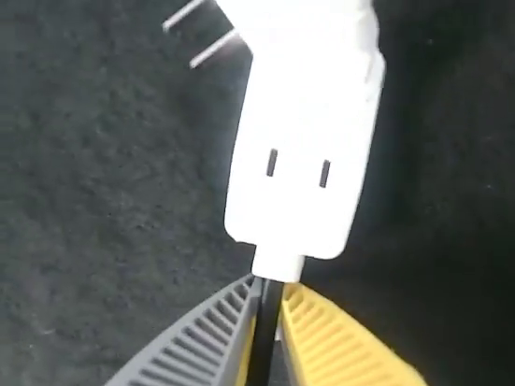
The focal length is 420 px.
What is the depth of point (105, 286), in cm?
14.2
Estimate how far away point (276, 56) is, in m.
0.093
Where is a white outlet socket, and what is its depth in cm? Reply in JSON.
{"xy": [299, 157], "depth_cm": 10.0}
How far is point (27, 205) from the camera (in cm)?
14.1
